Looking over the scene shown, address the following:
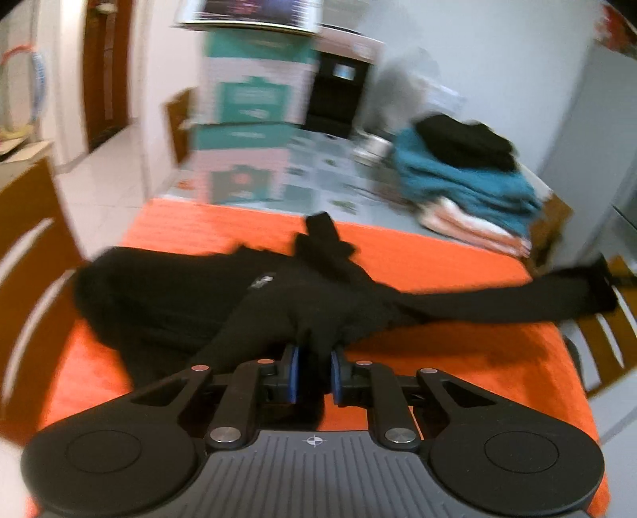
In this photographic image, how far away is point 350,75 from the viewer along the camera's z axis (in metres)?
0.743

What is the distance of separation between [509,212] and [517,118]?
2.975ft

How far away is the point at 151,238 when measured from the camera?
401 millimetres

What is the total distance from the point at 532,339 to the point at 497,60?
3.761 feet

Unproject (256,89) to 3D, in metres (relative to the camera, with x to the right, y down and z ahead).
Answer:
(-0.085, -0.272, 0.369)

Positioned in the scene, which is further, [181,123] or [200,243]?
[181,123]

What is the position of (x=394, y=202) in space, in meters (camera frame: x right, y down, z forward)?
(0.178, -0.164, 0.635)

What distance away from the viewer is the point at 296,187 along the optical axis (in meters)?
0.588

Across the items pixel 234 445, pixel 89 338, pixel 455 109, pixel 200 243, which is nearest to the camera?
pixel 234 445

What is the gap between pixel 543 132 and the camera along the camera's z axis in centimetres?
102.5

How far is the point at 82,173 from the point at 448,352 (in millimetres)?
2724

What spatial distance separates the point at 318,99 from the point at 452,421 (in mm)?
961

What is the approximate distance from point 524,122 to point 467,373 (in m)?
1.330

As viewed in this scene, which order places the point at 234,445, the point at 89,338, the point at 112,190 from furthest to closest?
the point at 112,190 > the point at 89,338 > the point at 234,445

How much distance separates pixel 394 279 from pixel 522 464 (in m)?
0.416

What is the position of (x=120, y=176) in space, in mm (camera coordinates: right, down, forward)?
(-1511, -771, 1859)

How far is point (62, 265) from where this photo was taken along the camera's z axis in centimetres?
40.1

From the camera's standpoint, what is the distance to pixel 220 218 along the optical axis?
18.34 inches

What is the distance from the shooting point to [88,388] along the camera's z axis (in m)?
0.229

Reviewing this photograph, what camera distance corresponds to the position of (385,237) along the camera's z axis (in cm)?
52.3

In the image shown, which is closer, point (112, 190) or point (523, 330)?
point (523, 330)

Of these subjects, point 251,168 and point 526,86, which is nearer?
point 251,168

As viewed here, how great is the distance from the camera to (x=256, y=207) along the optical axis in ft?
1.674
